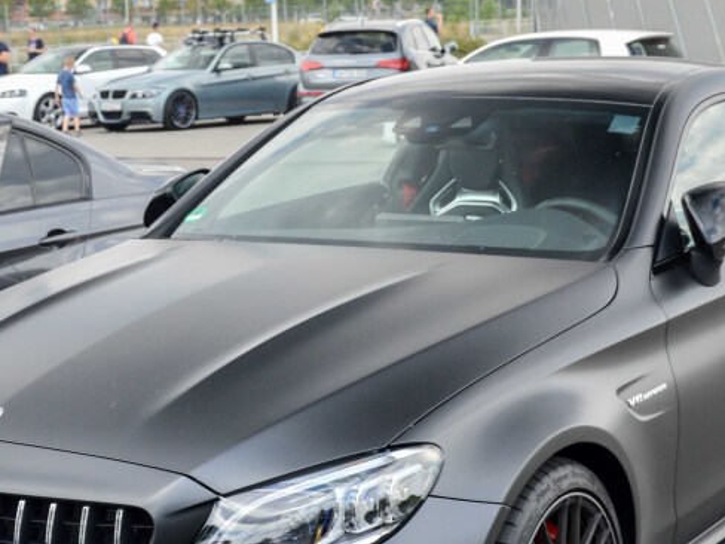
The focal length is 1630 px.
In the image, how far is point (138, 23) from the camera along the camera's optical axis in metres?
66.1

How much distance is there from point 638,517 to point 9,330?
1.65 metres

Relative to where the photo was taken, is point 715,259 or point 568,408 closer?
point 568,408

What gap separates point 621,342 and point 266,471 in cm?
109

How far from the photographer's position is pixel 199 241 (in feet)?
16.1

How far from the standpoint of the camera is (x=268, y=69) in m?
29.6

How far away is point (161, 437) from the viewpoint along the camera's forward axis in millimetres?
3405

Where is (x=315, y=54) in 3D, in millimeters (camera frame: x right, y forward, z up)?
(-785, 27555, 3619)

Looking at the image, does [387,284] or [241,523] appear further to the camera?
[387,284]

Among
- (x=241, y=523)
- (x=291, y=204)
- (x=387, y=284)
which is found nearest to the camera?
(x=241, y=523)

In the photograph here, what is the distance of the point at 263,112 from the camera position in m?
29.8

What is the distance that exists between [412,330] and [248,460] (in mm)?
639

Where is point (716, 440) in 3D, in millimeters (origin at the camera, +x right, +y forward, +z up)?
(939, 4326, -447)

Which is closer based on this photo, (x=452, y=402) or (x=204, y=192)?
(x=452, y=402)

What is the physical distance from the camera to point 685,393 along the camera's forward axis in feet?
13.7

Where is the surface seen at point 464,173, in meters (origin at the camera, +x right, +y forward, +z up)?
(0.29, 4.74, 0.28)

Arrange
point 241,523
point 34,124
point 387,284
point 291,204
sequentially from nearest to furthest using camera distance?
1. point 241,523
2. point 387,284
3. point 291,204
4. point 34,124

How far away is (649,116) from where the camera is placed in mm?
4684

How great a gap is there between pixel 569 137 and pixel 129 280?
4.29 ft

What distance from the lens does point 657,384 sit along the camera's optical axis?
159 inches

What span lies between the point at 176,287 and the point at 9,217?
108 inches

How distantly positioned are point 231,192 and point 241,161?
0.73 feet

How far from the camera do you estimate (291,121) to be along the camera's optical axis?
5.48 meters
